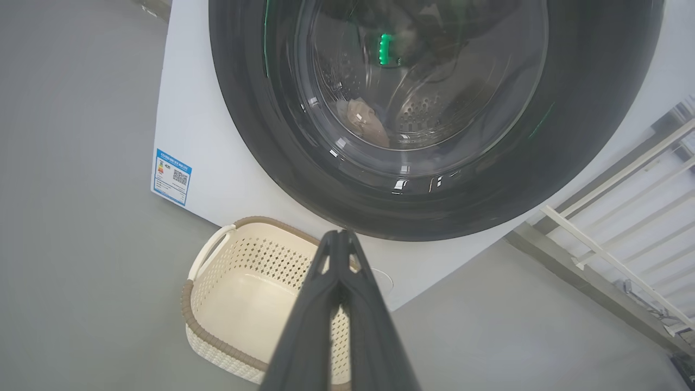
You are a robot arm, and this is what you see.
Depth estimate for the basket at <244, 255>, please.
a: 42.0 inches
b: 20.2 inches
c: 87.7 inches
Answer:
b
Using depth, how far is point <247, 276> from the basket at <244, 255>?
a: 0.9 inches
b: 1.4 inches
c: 0.6 inches
d: 2.1 inches
Answer:
d
Which object lies further away from the lens, the white railing at <605, 254> or the door at <261, 136>?
a: the white railing
b: the door
Answer:
a
distance from camera to point <130, 180>?
a: 36.6 inches
b: 21.0 inches
c: 63.6 inches
d: 12.1 inches
Answer:
b
